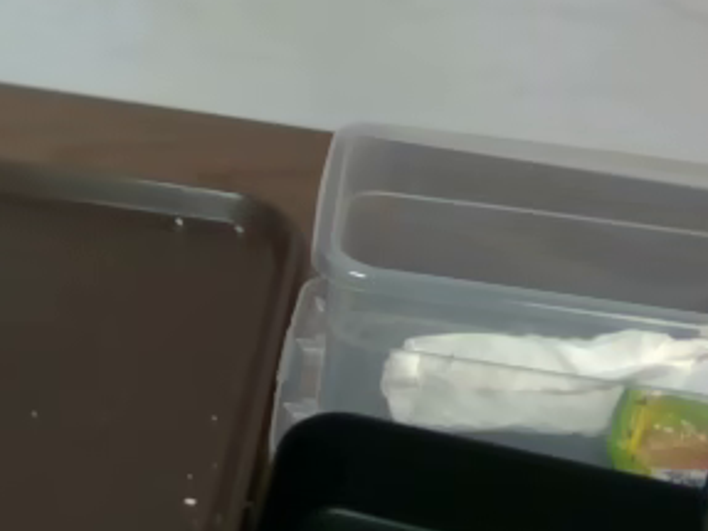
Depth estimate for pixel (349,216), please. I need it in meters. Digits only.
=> 0.402
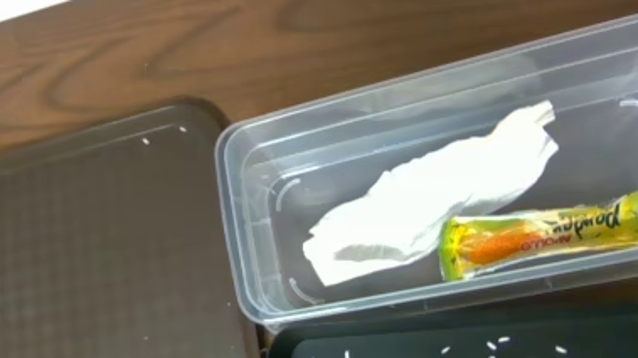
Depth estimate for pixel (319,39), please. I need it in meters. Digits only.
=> 0.483
